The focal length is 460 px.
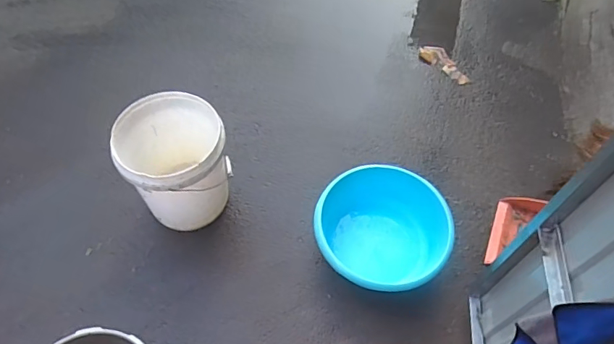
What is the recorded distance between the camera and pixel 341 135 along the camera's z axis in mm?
1707

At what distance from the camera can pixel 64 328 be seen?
4.320 feet

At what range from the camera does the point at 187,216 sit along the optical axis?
1.44 m

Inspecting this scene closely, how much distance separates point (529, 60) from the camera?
191.6cm

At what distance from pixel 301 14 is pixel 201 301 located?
4.228 feet

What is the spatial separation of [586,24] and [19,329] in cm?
236.5

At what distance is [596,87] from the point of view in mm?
1766

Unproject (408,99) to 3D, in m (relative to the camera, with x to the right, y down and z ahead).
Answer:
(0.398, -0.285, 1.793)

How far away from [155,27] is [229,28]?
307 millimetres

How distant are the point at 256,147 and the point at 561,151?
3.659 ft

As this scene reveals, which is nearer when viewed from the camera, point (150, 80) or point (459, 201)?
point (459, 201)

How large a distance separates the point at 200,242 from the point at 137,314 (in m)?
0.28

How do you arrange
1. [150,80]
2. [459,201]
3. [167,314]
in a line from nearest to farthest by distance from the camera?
[167,314], [459,201], [150,80]

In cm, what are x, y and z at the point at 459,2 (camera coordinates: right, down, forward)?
(67.9, -75.6, 204.3)

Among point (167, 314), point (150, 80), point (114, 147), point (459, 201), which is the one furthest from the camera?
point (150, 80)

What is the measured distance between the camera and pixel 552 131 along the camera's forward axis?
172.7 centimetres

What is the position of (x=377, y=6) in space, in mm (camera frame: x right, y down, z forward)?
(315, -743, 2050)

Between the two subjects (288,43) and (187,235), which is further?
(288,43)

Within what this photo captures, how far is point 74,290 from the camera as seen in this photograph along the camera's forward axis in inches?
54.35

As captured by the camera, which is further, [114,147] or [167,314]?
[167,314]

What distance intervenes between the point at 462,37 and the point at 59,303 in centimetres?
180.4

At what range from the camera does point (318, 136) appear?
1.70m

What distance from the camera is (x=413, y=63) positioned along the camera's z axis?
6.189 ft
